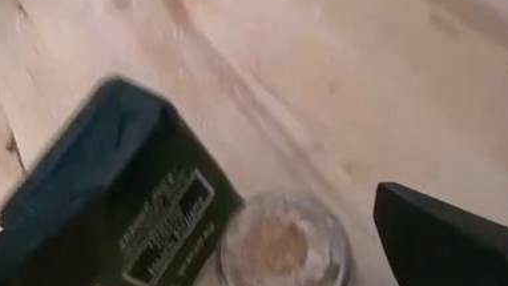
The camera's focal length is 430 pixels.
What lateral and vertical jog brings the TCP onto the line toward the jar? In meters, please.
right by 0.011, down by 0.018

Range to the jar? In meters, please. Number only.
0.115

